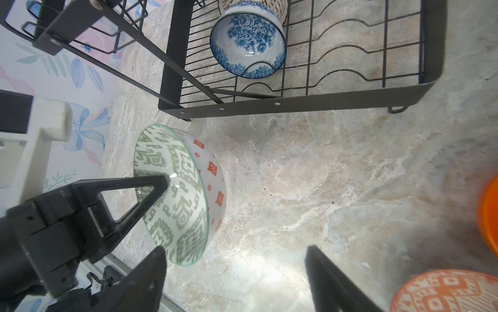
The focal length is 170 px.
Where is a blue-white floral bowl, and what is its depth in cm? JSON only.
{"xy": [246, 39], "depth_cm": 30.1}
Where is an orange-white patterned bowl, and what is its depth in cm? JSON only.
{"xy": [440, 297], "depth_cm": 18.2}
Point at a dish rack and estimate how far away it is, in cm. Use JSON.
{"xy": [315, 70], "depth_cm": 27.8}
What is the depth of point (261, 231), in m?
0.292
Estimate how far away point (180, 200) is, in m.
0.204
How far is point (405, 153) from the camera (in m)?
0.215
